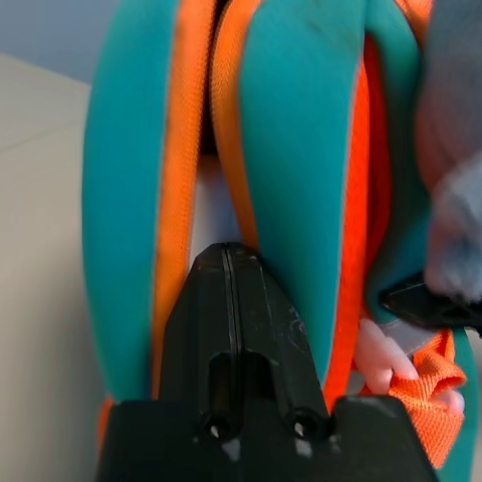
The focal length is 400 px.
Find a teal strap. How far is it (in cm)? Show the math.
Location: (127, 123)
Edge pixels: (82, 195), (157, 201)
Span in the image = √((157 − 82)² + (201 − 195)²) = 75 px
Actual span ≈ 2.1 cm
Depth = focal length × actual span / span in the image = 400 × 2.1 / 75 = 11.2 cm
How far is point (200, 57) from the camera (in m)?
0.104
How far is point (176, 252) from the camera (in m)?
0.110
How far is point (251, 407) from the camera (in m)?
0.064
